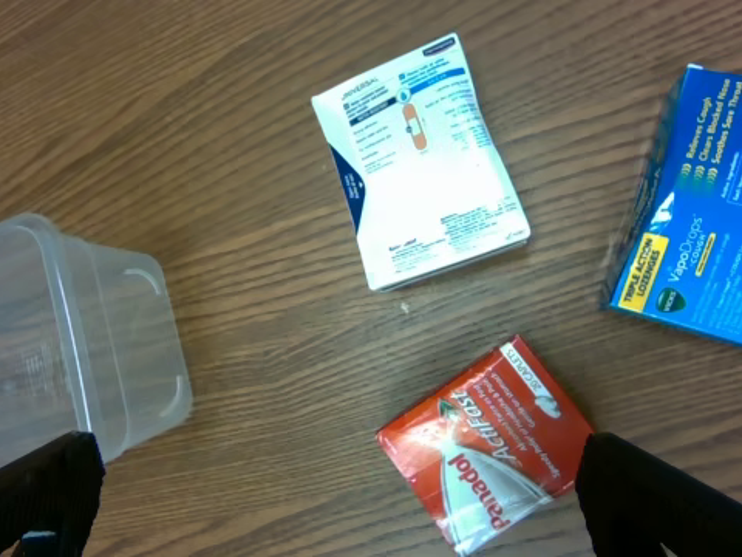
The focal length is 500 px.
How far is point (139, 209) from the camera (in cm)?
33.9
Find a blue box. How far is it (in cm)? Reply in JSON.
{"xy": [724, 265], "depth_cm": 21.0}
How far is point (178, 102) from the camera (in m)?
0.335
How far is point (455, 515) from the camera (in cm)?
23.7
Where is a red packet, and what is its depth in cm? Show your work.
Position in the image: (483, 447)
Endpoints: (420, 498), (565, 395)
Apparent size = √((565 − 420)² + (498 − 395)²) = 178 px
Physical size ≈ 8.4 cm
Depth = focal length × physical size ÷ apparent size = 500 × 8.4 ÷ 178 = 23.6 cm
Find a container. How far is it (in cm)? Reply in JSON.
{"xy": [16, 334], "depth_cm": 36.6}
